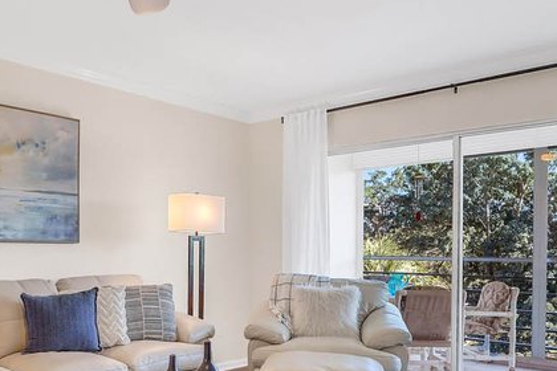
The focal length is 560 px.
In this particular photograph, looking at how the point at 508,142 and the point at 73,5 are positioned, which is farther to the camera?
the point at 508,142

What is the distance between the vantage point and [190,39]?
12.5ft

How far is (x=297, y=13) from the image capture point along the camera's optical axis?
351 cm

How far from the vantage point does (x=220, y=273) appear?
17.4ft

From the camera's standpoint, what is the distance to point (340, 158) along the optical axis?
5494 millimetres

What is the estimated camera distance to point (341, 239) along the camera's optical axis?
548 centimetres

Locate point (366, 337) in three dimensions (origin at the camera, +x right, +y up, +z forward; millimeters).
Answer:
(586, -1063, 3900)

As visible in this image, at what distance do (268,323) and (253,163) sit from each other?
2178 millimetres

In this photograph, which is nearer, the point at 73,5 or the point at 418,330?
the point at 73,5

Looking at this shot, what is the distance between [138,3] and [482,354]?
473cm

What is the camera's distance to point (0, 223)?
362 centimetres

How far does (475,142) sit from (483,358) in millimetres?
2126

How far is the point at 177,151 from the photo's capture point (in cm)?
504

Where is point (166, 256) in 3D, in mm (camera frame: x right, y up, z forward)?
(-1004, -636, 4830)

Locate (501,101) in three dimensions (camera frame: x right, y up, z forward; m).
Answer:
(1.60, 0.59, 4.48)

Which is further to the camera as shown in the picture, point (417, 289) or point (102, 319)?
point (417, 289)

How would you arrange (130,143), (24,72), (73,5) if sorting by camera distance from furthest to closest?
1. (130,143)
2. (24,72)
3. (73,5)

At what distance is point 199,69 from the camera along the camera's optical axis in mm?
4462

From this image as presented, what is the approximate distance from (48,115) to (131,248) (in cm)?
125

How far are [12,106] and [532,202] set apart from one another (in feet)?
14.5

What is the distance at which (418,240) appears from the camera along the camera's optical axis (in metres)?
5.19

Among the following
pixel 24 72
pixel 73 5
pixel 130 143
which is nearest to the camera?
pixel 73 5

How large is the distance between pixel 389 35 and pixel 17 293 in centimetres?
294
